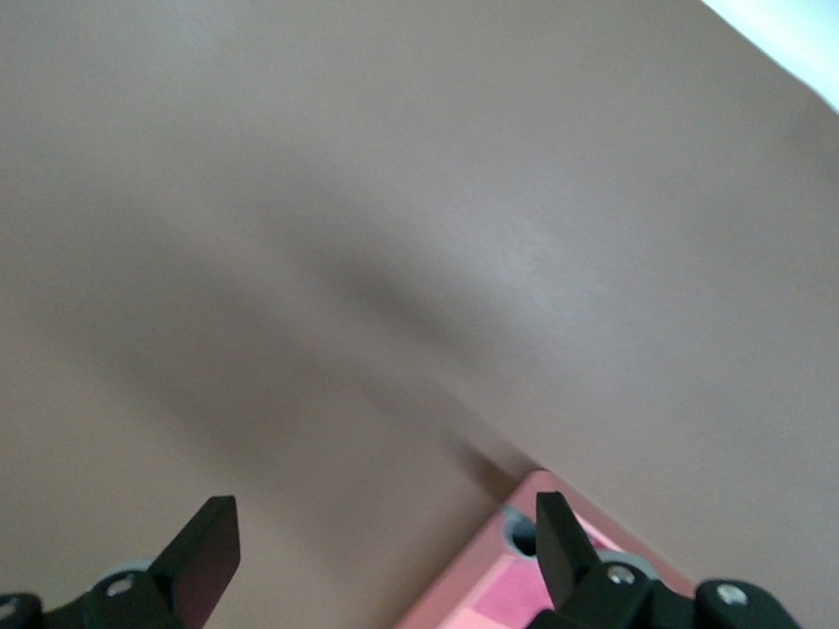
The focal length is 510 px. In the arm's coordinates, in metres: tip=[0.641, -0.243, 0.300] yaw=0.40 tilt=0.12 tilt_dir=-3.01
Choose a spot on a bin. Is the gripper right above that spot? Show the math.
Bin: at (518, 571)
Going straight down, the gripper lands at: (445, 352)
Gap right in the picture ~ 0.065 m
Gap up in the picture ~ -0.198 m
Picture right, in the arm's axes = (cos(yaw), sin(yaw)) = (cos(0.40), sin(0.40)) = (0.921, 0.389)
Picture up, in the arm's axes = (-sin(yaw), cos(yaw)) = (-0.389, 0.921)
Move = gap right * picture right + gap up * picture up = 0.065 * (0.921, 0.389) + (-0.198) * (-0.389, 0.921) = (0.137, -0.157) m
Goal = tip + move = (0.641, -0.243) + (0.137, -0.157) = (0.778, -0.400) m
Length of the move = sqrt(0.137**2 + (-0.157)**2) = 0.208 m
Lined up (within 0.02 m)? 0.208 >= 0.02, so no
